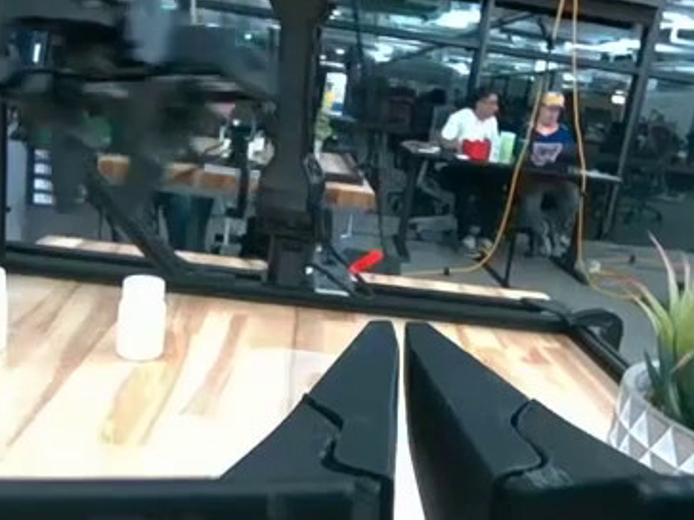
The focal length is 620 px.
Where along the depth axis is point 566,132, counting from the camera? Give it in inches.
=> 142.1
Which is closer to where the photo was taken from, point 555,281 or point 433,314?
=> point 433,314
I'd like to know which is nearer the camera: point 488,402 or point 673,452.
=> point 488,402
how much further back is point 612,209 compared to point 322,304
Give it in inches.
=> 130.5
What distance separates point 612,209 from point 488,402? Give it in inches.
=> 172.6
